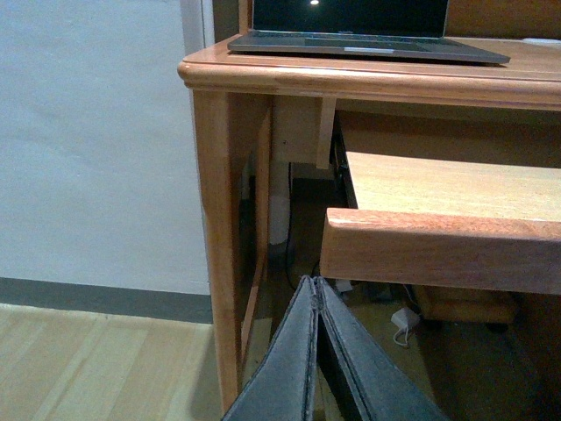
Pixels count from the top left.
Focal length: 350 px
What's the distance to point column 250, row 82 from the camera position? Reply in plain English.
Roughly 0.325 meters from the viewpoint.
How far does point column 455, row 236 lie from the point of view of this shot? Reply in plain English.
Close to 0.220 meters.
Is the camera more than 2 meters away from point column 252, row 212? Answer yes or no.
no
